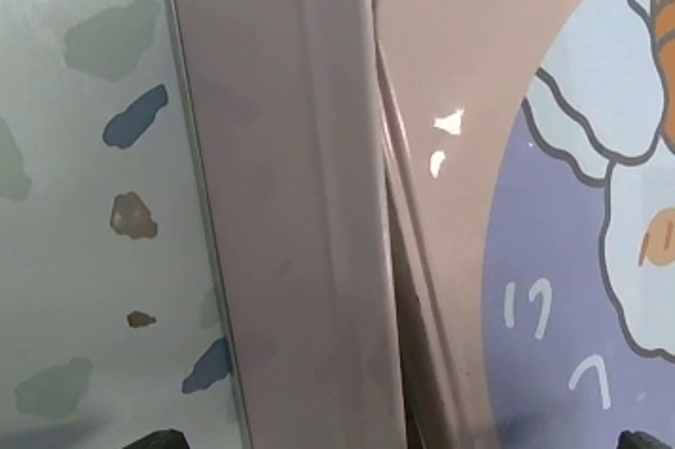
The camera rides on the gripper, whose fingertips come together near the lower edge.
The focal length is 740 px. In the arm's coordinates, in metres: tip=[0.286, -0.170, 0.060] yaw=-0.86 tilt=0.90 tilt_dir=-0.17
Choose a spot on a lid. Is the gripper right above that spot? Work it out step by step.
Lid: pixel (641, 76)
Spot straight below the gripper: (399, 446)
Offset right in the image ~ 0.059 m
Offset up in the image ~ 0.071 m
Image right, in the arm's axes = (cos(yaw), sin(yaw)) = (cos(-0.86), sin(-0.86)) = (0.652, -0.758)
Image up, in the arm's axes = (-sin(yaw), cos(yaw)) = (0.758, 0.652)
Move = offset right * image right + offset up * image up = 0.059 * (0.652, -0.758) + 0.071 * (0.758, 0.652) = (0.092, 0.002) m
Target = tip + move = (0.286, -0.170) + (0.092, 0.002) = (0.378, -0.168) m
Length of the move = sqrt(0.092**2 + 0.002**2) = 0.092 m
Lined up (within 0.02 m)? 0.092 >= 0.02, so no
